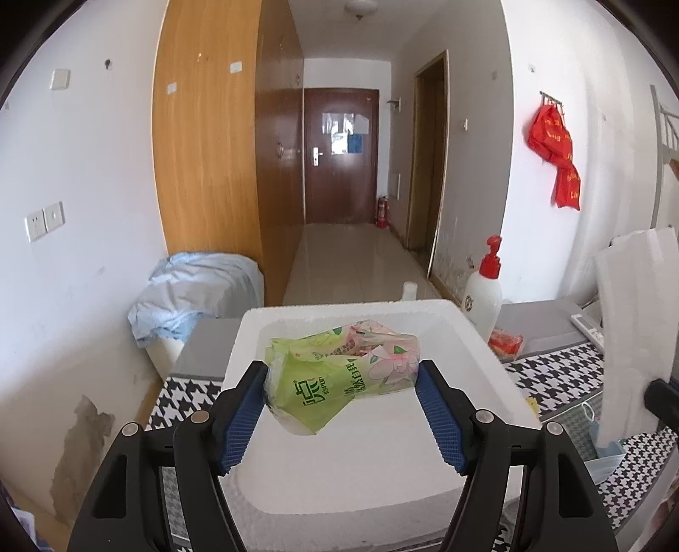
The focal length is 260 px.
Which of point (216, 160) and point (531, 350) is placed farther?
point (216, 160)

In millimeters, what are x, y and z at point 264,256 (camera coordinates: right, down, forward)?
(-407, -206, 1336)

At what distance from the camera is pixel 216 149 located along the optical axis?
99.5 centimetres

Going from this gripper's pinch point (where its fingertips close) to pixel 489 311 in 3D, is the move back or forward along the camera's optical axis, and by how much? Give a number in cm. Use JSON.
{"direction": "forward", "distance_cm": 16.2}

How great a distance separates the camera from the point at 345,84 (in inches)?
105.31

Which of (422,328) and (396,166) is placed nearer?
(422,328)

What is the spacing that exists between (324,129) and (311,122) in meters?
0.20

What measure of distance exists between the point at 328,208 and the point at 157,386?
3138mm

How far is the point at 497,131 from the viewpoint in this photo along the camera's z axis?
3.362 ft

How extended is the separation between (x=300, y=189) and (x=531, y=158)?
2589 mm

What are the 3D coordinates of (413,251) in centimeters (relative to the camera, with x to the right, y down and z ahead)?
(80.1, -48.9, 277.7)

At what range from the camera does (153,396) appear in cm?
100.2

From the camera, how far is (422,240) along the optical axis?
2.72 m

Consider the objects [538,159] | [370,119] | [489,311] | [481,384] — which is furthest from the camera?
[370,119]

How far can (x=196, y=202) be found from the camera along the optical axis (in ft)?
3.67

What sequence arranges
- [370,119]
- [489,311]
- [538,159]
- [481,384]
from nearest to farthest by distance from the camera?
[481,384], [489,311], [538,159], [370,119]

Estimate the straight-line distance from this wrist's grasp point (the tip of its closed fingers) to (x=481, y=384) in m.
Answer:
0.09

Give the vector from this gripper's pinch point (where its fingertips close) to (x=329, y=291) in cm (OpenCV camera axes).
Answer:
(-8.8, -6.6, 189.8)

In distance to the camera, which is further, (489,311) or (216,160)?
(216,160)

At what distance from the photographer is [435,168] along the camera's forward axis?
2206 millimetres

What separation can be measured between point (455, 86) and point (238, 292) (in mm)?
1967

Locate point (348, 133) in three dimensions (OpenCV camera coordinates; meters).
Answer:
(0.099, -2.193, 3.044)

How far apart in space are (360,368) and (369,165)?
145.67 inches

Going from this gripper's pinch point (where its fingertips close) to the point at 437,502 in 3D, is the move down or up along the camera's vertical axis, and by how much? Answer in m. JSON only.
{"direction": "down", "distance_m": 0.051}

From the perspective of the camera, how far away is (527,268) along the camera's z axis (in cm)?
129.2

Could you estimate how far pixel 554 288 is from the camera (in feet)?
4.53

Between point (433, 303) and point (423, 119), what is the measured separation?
2.65 m
